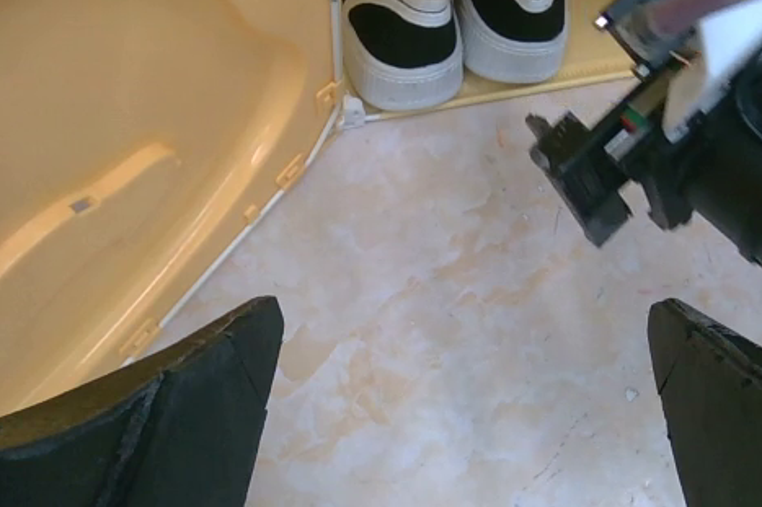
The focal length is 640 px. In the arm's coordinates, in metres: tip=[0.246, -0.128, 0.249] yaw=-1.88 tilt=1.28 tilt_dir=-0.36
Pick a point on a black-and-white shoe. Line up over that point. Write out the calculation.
Black-and-white shoe: pixel (400, 38)
Going straight down, the gripper lands at: (411, 430)
Offset right in the picture ≈ -0.018 m
Offset up in the picture ≈ 0.214 m
Picture right, in the arm's axes = (cos(yaw), sin(yaw)) = (cos(-1.88), sin(-1.88)) = (-0.304, -0.953)
Picture up, in the arm's axes = (-sin(yaw), cos(yaw)) = (0.953, -0.304)
Move = offset right × picture right + offset up × picture up = -0.018 × (-0.304, -0.953) + 0.214 × (0.953, -0.304) = (0.209, -0.048) m
New position = tip + move = (0.246, -0.128) + (0.209, -0.048) = (0.455, -0.176) m
Distance to move = √(0.209² + (-0.048)²) = 0.214 m
Lined up before moving (within 0.02 m)? 0.214 ≥ 0.02, so no
